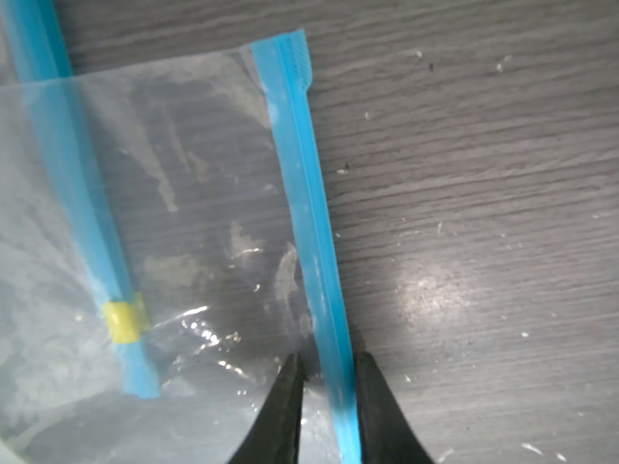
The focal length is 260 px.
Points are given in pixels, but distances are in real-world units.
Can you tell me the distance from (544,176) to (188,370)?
0.13m

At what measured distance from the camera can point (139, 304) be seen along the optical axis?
0.09m

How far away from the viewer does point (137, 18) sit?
6.8 centimetres

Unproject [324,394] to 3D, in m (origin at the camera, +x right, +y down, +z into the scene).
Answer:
(0.006, 0.055, 0.096)

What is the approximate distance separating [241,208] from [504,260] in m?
0.08

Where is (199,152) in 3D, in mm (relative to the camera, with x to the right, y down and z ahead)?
(-31, -22, 76)

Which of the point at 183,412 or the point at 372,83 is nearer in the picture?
the point at 372,83

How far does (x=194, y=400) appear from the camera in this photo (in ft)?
0.33

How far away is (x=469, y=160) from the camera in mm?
72

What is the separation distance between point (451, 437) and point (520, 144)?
10.2 cm

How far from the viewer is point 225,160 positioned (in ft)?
0.25

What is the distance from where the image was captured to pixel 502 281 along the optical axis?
8.1cm

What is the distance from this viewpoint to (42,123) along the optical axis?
0.07 meters

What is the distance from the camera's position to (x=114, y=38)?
0.07 m

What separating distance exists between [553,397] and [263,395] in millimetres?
107

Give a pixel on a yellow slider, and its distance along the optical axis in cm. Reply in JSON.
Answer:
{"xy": [126, 318], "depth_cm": 8.9}
